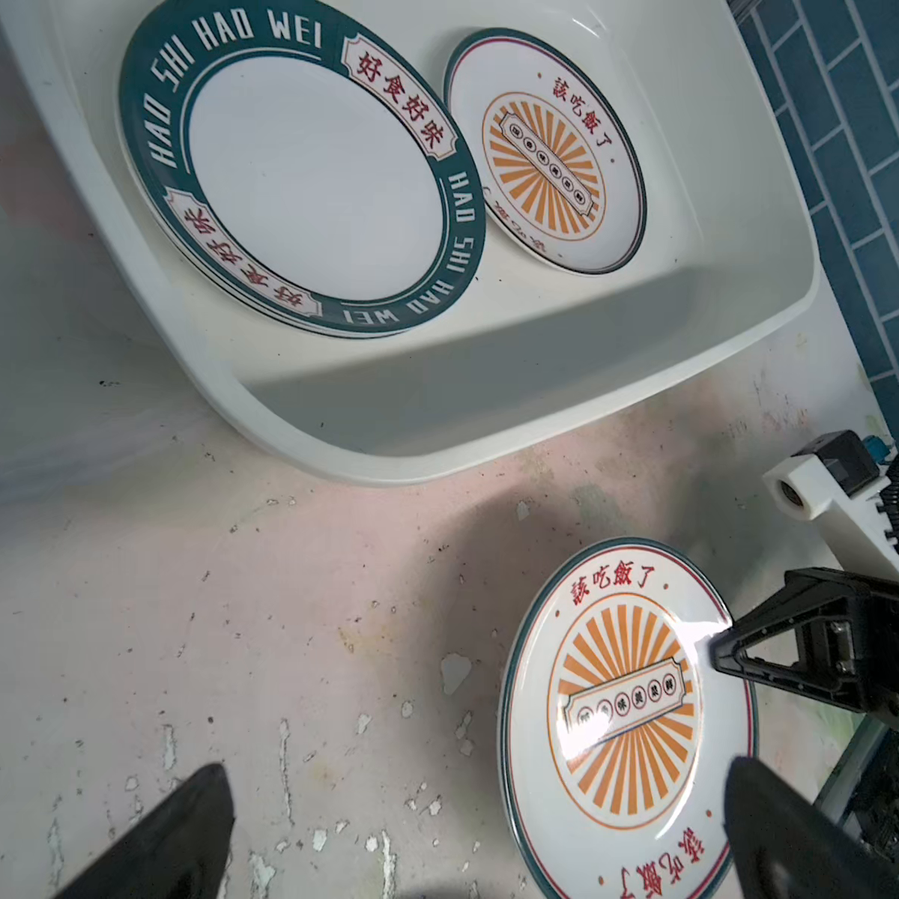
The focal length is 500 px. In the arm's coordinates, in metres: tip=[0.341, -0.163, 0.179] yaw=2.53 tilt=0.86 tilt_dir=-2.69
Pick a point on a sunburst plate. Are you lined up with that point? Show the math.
Sunburst plate: at (542, 152)
Spot straight below the gripper: (305, 684)
Error right in the picture ≈ 0.130 m
Error up in the picture ≈ 0.328 m
Picture right, in the arm's axes = (cos(yaw), sin(yaw)) = (cos(2.53), sin(2.53)) = (-0.819, 0.574)
Picture up, in the arm's axes = (-sin(yaw), cos(yaw)) = (-0.574, -0.819)
Move = error right * picture right + error up * picture up = 0.130 * (-0.819, 0.574) + 0.328 * (-0.574, -0.819) = (-0.295, -0.194) m
Goal = tip + move = (0.341, -0.163) + (-0.295, -0.194) = (0.046, -0.357) m
Length of the move = sqrt((-0.295)^2 + (-0.194)^2) = 0.353 m
Lined up (within 0.02 m)? 0.353 >= 0.02, so no
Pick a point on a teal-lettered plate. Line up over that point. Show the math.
Teal-lettered plate: at (306, 162)
Spot straight below the gripper: (305, 684)
Error right in the picture ≈ -0.026 m
Error up in the picture ≈ 0.242 m
Picture right, in the arm's axes = (cos(yaw), sin(yaw)) = (cos(2.53), sin(2.53)) = (-0.819, 0.574)
Picture up, in the arm's axes = (-sin(yaw), cos(yaw)) = (-0.574, -0.819)
Move = error right * picture right + error up * picture up = -0.026 * (-0.819, 0.574) + 0.242 * (-0.574, -0.819) = (-0.118, -0.213) m
Goal = tip + move = (0.341, -0.163) + (-0.118, -0.213) = (0.223, -0.376) m
Length of the move = sqrt((-0.118)^2 + (-0.213)^2) = 0.244 m
Lined up to begin with (within 0.02 m)? 0.244 >= 0.02, so no
